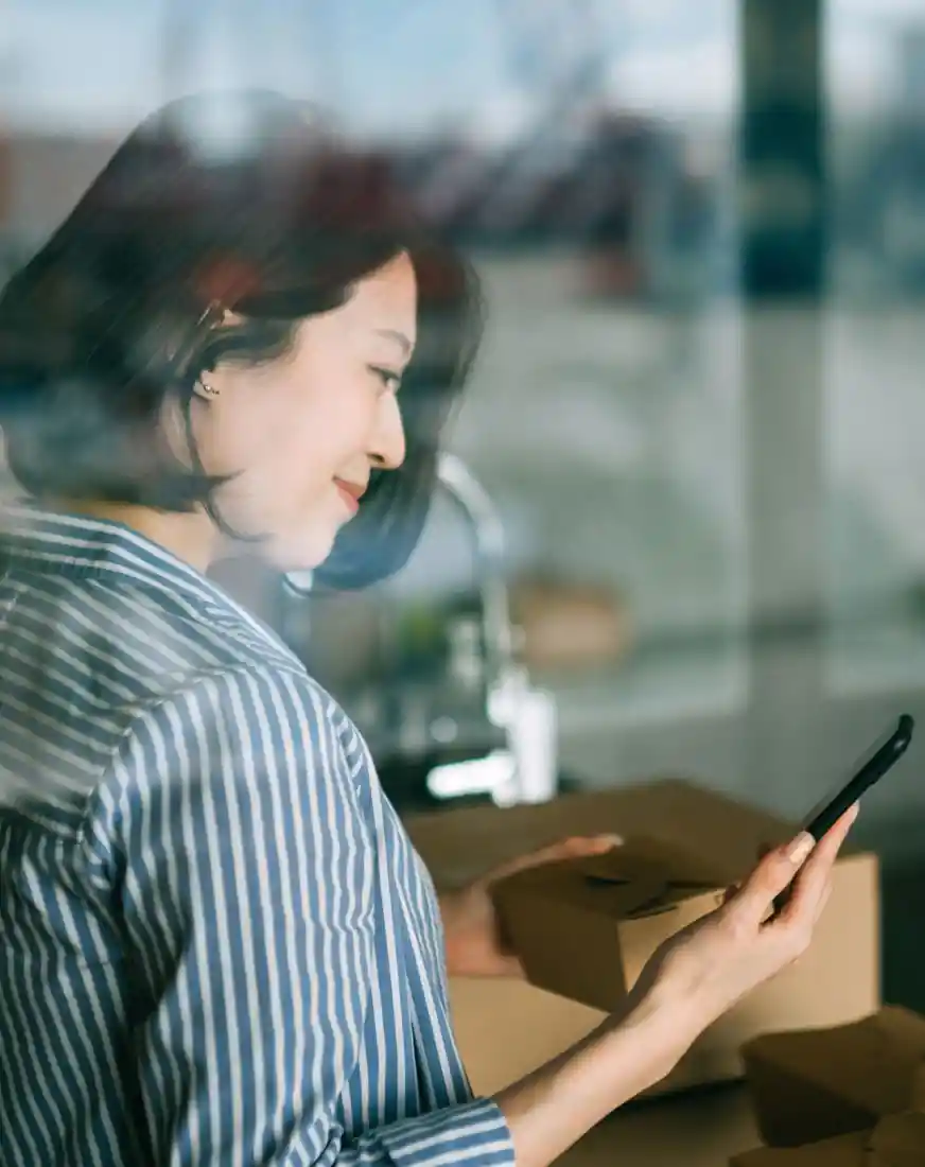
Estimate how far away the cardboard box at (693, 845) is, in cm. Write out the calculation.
Edge pixels: (423, 860), (878, 860)
Physical size ~ 28.0 cm
Size in the image = 878 - 423 = 455 px
Focal length ~ 2510 px
Distance = focal length * physical size / size in the image = 2510 * 28.0 / 455 = 154.5 cm
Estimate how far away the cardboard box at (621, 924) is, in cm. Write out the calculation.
Edge pixels: (663, 848), (531, 984)
Physical size ~ 11.1 cm
Size in the image = sqrt((663 - 531)**2 + (984 - 848)**2) = 190 px
Distance = focal length * physical size / size in the image = 2510 * 11.1 / 190 = 146.6 cm
